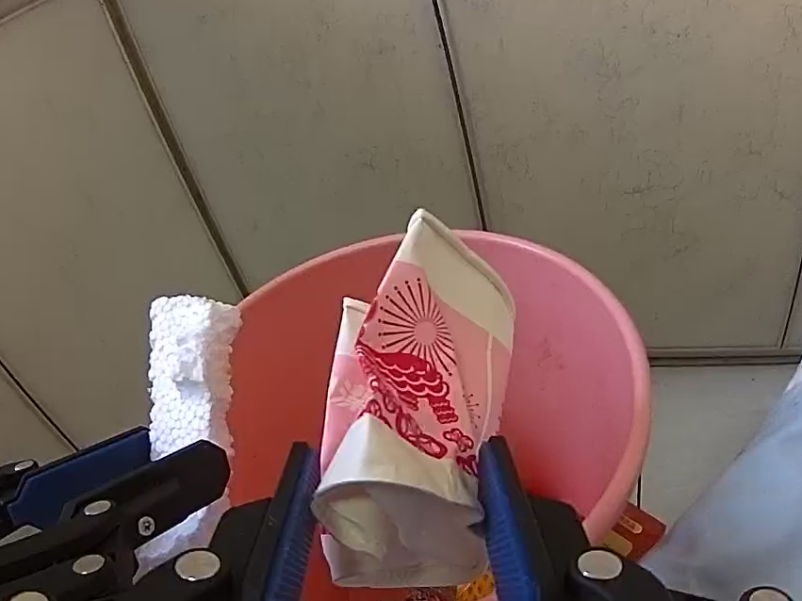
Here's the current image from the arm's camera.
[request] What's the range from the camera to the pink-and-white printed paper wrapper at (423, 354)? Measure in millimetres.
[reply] 131 mm
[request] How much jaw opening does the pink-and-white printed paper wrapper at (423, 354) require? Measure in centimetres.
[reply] 4.0 cm
